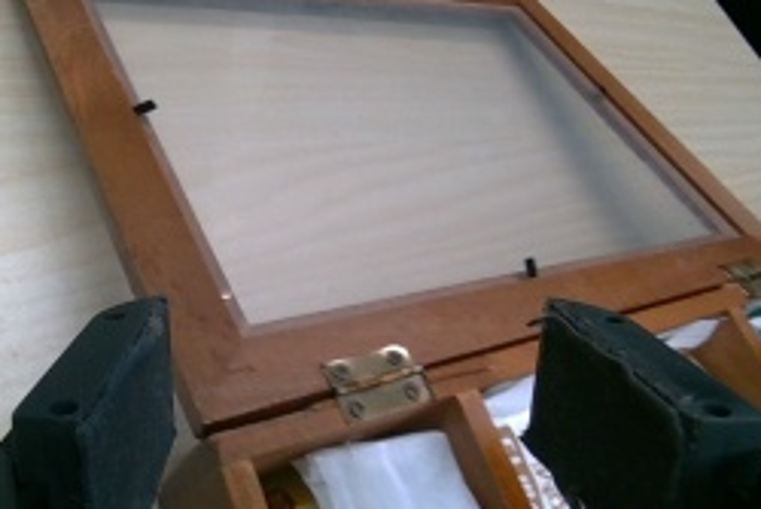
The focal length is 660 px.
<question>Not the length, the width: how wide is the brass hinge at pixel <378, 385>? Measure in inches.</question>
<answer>about 0.6 inches</answer>
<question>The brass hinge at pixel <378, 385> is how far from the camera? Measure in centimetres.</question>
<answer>about 15.1 centimetres</answer>
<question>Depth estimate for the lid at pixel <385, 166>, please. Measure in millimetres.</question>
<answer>about 262 millimetres</answer>
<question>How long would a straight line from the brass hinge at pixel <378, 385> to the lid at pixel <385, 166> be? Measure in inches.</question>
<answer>about 5.3 inches</answer>
